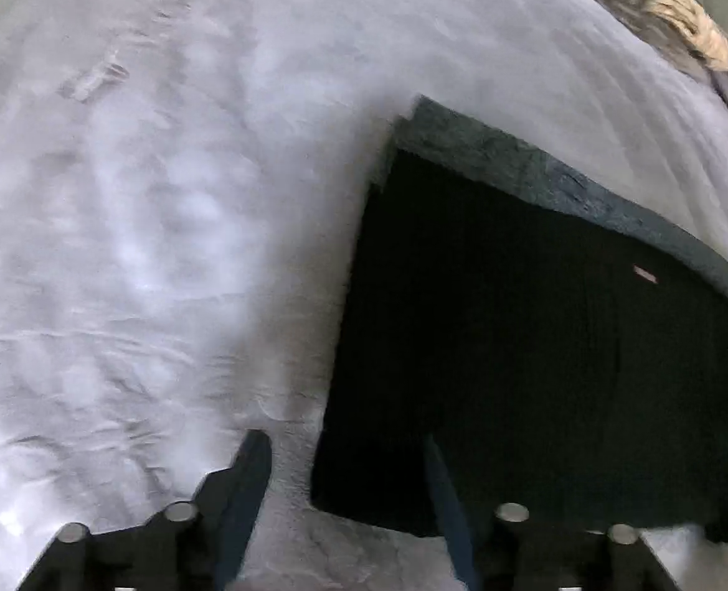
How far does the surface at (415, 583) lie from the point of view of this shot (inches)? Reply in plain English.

Relative to the camera, the surface at (415, 583) sits at a depth of 4.3 in.

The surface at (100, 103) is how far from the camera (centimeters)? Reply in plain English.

The distance between the lens and the surface at (100, 103) is 16.4 cm.

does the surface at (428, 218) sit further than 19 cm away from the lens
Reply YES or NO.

NO

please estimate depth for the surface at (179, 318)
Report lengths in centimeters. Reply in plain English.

The surface at (179, 318) lies at roughly 13.6 cm from the camera.

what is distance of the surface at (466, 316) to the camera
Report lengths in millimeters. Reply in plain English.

Seen from the camera, the surface at (466, 316) lies at a depth of 132 mm.

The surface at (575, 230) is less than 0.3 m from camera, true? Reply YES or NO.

YES

